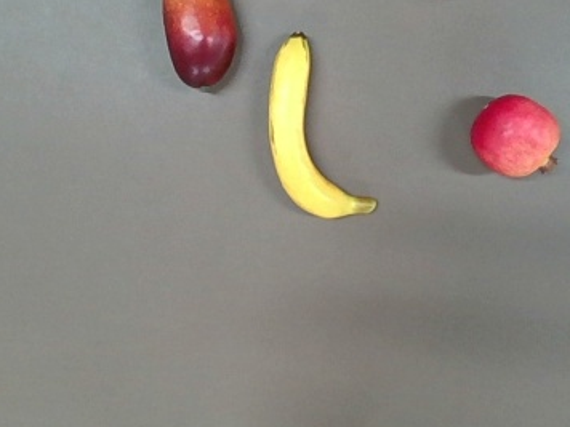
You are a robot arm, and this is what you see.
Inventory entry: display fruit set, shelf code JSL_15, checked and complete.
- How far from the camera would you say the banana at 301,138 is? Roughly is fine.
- 62cm.
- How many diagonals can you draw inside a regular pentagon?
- A regular pentagon has five diagonals.
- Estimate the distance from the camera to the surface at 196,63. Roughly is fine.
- 59cm.
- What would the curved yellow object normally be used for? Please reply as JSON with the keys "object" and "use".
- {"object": "banana", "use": "eating as a fruit"}
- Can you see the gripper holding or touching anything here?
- No gripper is visible in the photo, and nothing can be seen being held or touched.
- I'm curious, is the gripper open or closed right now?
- Can't tell, no gripper in view
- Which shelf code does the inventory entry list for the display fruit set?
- The display fruit set is listed under shelf code JSL_15.
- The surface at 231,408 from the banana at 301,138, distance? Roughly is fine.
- 32cm.
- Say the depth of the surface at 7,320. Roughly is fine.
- 69cm.
